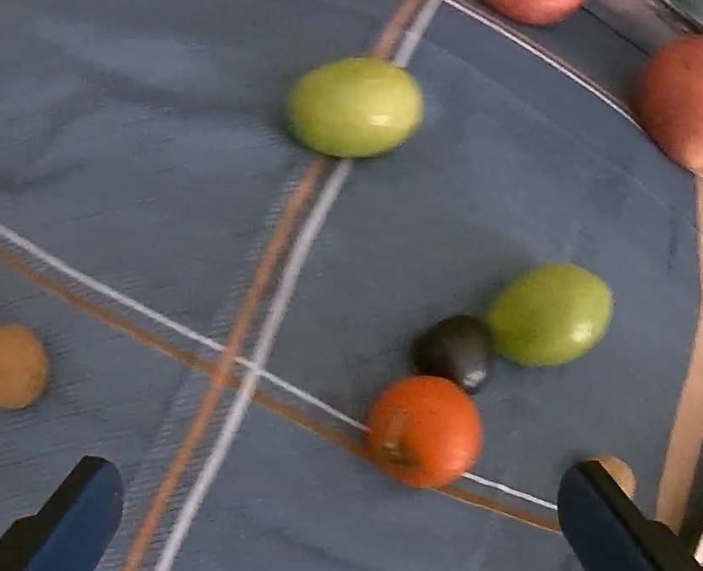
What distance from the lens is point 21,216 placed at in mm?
165

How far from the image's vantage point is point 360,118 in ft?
0.61

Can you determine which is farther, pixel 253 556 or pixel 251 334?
pixel 251 334

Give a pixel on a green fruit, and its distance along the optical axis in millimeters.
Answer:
(551, 314), 179 millimeters

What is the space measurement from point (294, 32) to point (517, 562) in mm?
244

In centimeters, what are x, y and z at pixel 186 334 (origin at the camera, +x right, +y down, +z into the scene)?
(-5.5, 1.6, 17.1)

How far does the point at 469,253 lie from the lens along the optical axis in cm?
21.0

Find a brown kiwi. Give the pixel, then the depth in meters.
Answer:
(11,366), 0.135 meters

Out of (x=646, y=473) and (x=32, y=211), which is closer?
(x=32, y=211)

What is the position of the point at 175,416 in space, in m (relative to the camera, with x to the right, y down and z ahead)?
(-0.057, 0.043, 0.162)

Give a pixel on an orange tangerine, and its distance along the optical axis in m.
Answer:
(423,431), 0.154 m

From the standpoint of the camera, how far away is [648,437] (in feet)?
0.69

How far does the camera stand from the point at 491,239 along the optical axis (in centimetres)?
21.4

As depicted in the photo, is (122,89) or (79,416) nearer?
(79,416)

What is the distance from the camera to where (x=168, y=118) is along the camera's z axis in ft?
0.63

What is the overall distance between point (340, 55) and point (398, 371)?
0.14m

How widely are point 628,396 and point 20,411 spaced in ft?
0.80

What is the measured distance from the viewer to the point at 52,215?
0.17 meters

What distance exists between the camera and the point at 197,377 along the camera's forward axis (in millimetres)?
168

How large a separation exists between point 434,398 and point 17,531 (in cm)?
12.2

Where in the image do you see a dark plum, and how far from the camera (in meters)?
(456, 351), 0.177 meters
